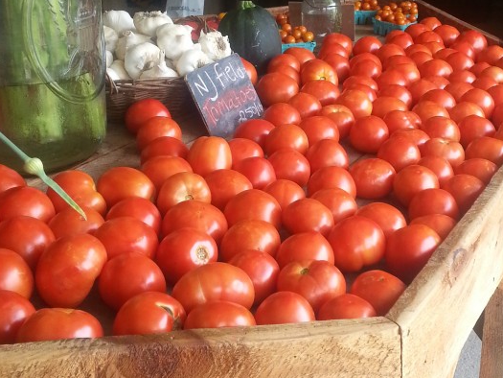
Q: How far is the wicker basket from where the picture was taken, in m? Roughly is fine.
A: 1.9
